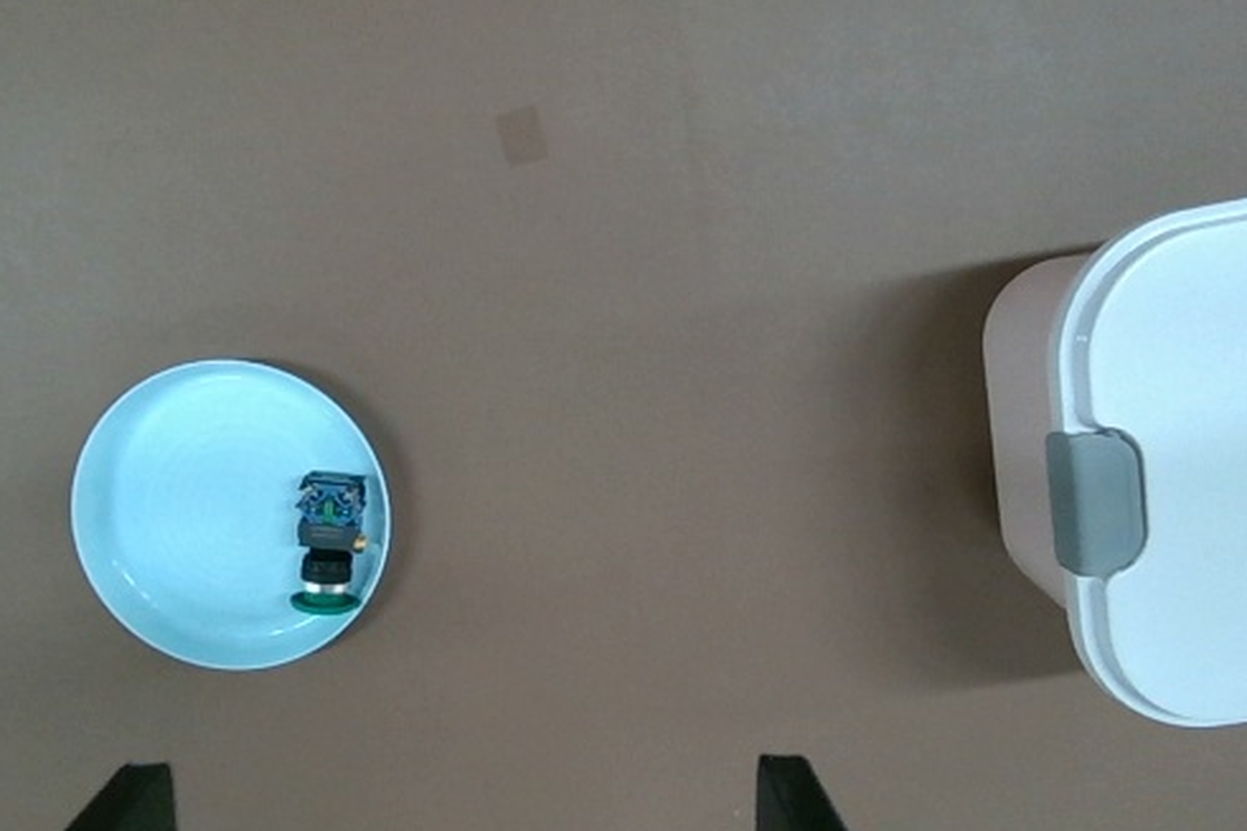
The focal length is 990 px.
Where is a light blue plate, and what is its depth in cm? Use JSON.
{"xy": [189, 471], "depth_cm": 58.0}
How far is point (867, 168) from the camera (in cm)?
55.6
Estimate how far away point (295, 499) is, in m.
0.581
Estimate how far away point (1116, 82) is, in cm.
54.8
